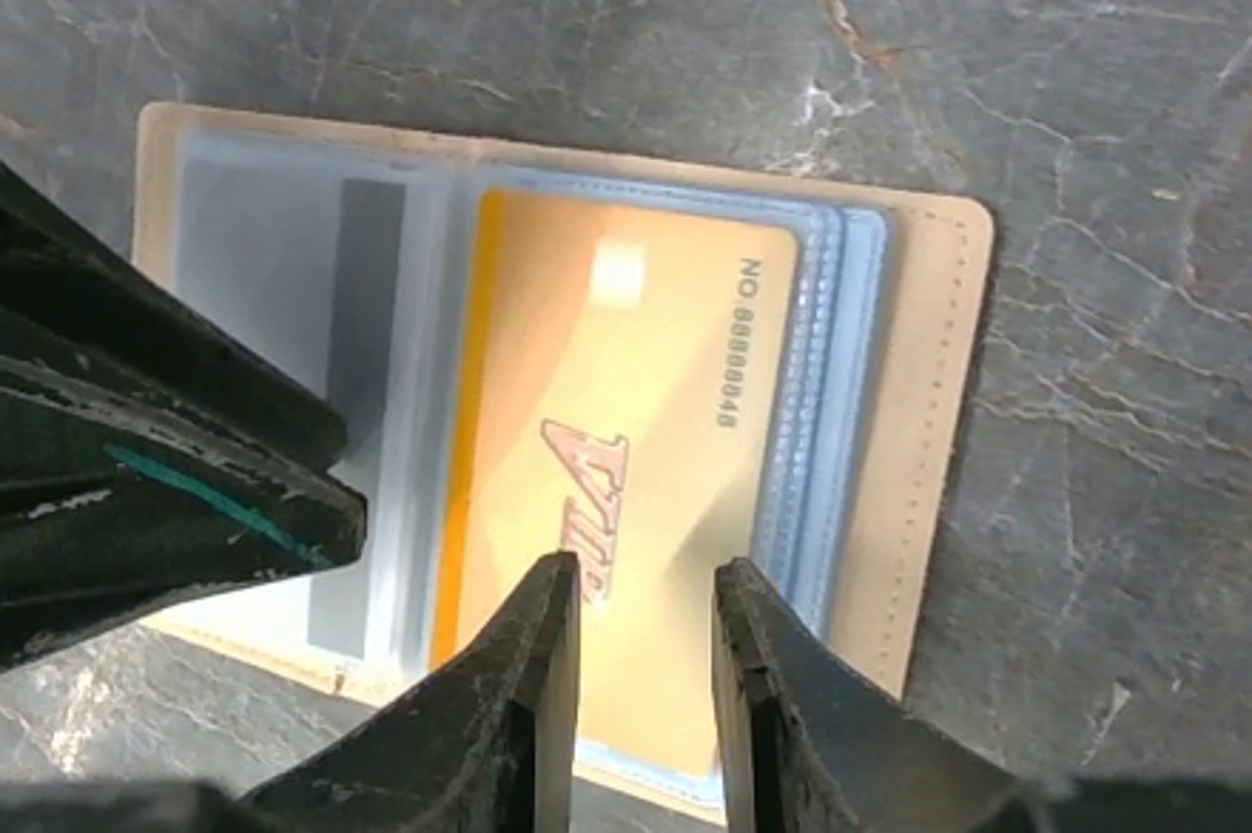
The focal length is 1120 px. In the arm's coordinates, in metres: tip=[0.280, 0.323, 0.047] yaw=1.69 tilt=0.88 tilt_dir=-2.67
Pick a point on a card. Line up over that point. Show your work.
Card: pixel (621, 348)
Where the gripper would land: (707, 552)
Offset right in the picture ≈ -0.012 m
Offset up in the picture ≈ 0.032 m
Picture right, in the arm's axes = (cos(yaw), sin(yaw)) = (cos(1.69), sin(1.69)) = (-0.119, 0.993)
Picture up, in the arm's axes = (-sin(yaw), cos(yaw)) = (-0.993, -0.119)
Move = offset right × picture right + offset up × picture up = -0.012 × (-0.119, 0.993) + 0.032 × (-0.993, -0.119) = (-0.030, -0.016) m
New position = tip + move = (0.280, 0.323) + (-0.030, -0.016) = (0.250, 0.307) m
Distance to move = √((-0.030)² + (-0.016)²) = 0.034 m
Lined up already (within 0.02 m)? 0.034 ≥ 0.02, so no
